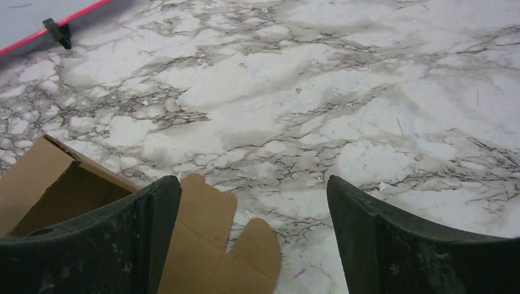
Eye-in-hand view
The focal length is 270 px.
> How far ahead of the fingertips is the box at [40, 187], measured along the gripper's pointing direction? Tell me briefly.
Approx. 1.1 centimetres.
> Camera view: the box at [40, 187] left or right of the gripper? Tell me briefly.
Should be left.
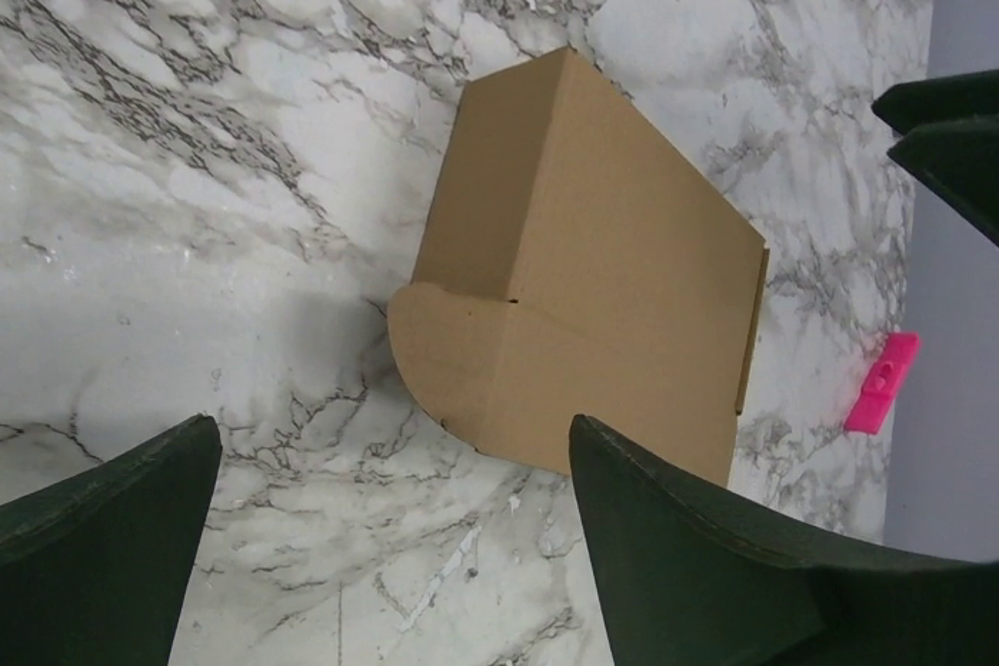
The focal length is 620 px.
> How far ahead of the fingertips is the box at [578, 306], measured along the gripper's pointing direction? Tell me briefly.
Approx. 7.0 centimetres.
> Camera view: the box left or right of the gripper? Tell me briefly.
Should be right.
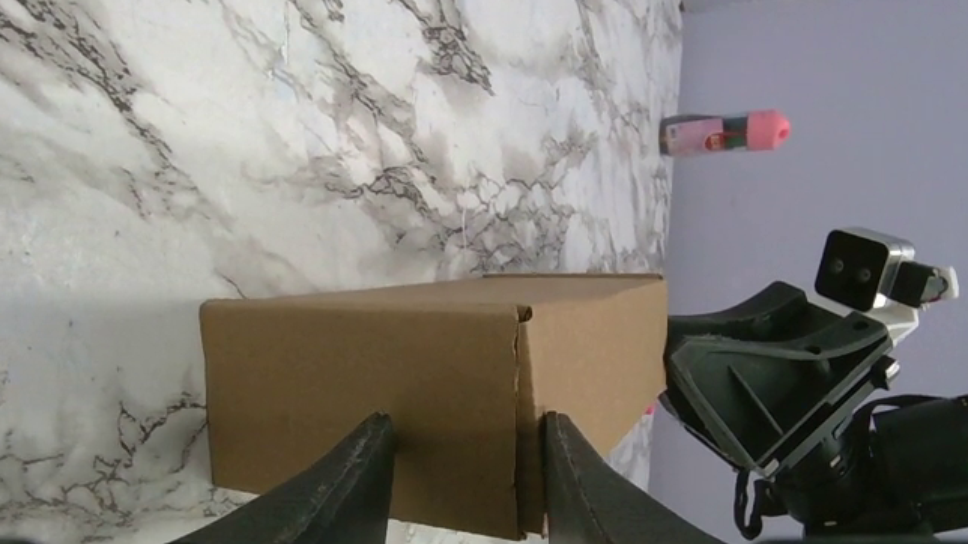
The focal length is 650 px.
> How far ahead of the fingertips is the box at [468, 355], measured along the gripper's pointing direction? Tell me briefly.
Approx. 0.8 centimetres.
